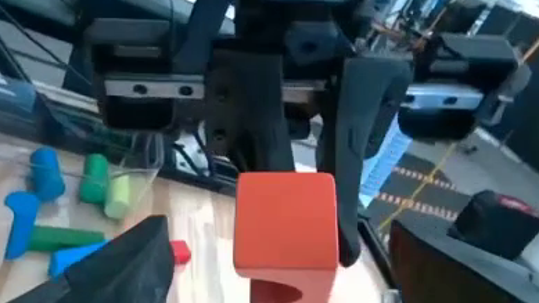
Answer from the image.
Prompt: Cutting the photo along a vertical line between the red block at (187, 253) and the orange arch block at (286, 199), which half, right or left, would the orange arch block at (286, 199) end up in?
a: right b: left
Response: a

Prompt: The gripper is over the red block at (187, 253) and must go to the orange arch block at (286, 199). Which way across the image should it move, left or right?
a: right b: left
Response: a

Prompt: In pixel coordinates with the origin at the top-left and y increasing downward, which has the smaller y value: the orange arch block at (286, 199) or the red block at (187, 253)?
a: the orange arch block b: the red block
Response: a

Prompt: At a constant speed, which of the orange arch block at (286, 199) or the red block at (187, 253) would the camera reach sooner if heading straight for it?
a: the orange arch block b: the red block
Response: a

